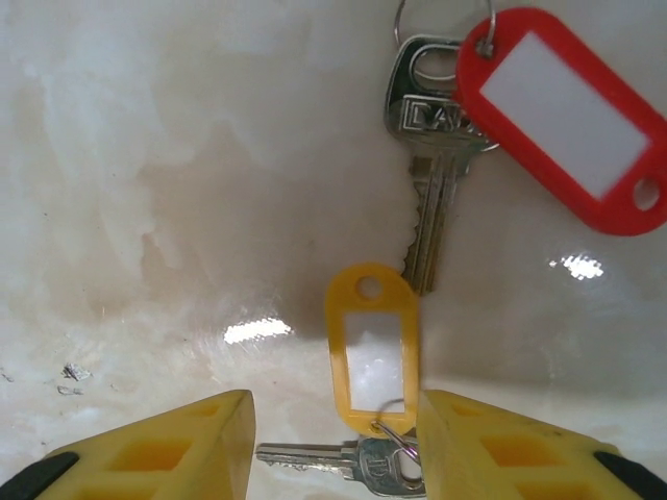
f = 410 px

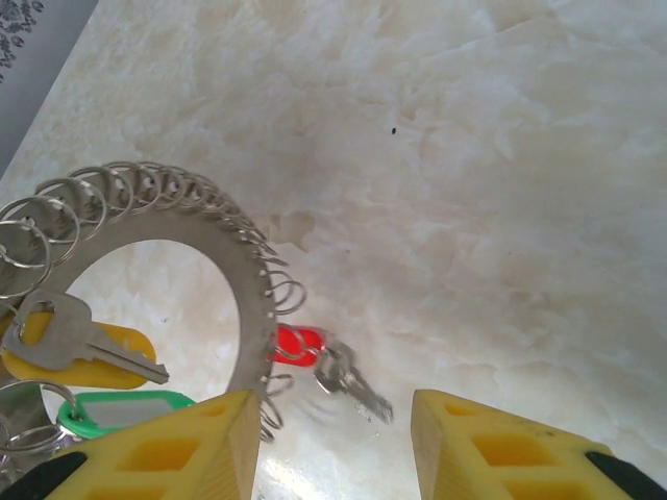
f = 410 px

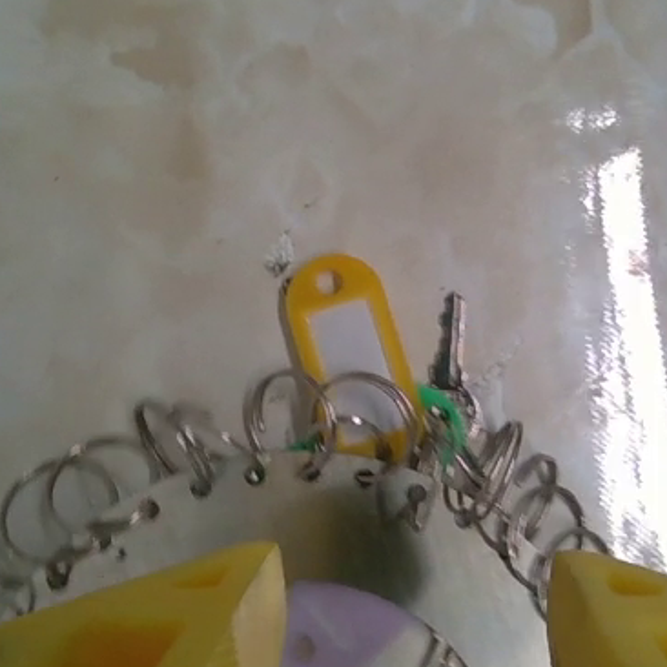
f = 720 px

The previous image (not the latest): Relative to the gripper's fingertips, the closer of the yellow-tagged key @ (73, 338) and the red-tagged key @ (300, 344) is the yellow-tagged key.
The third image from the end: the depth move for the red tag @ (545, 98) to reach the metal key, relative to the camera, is farther
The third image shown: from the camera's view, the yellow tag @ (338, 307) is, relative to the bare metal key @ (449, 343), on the left.
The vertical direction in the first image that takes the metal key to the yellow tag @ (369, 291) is up.
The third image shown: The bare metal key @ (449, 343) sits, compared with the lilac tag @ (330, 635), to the right in the photo.
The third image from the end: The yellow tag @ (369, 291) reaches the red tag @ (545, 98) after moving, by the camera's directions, 0.03 meters to the right, 0.04 meters up and 0.03 meters back.
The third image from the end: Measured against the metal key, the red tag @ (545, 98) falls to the right in the image.
